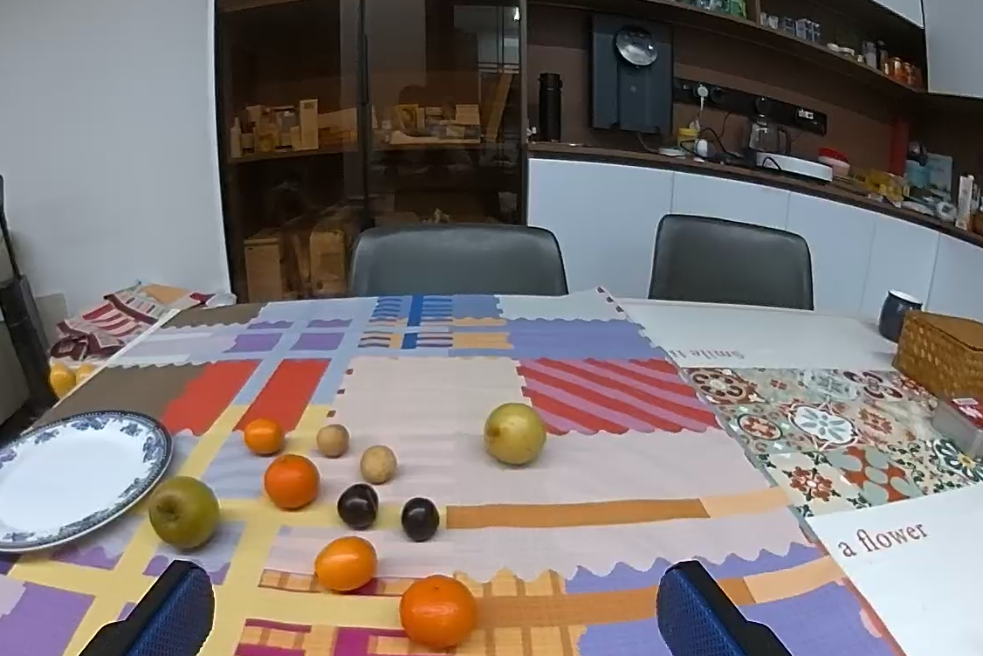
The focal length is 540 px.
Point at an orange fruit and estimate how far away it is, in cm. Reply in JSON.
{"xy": [435, 609], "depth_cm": 25.6}
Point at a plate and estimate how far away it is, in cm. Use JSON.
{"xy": [80, 471], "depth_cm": 39.9}
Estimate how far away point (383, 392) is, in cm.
54.1
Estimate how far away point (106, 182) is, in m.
1.556
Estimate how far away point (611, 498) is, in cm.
37.9
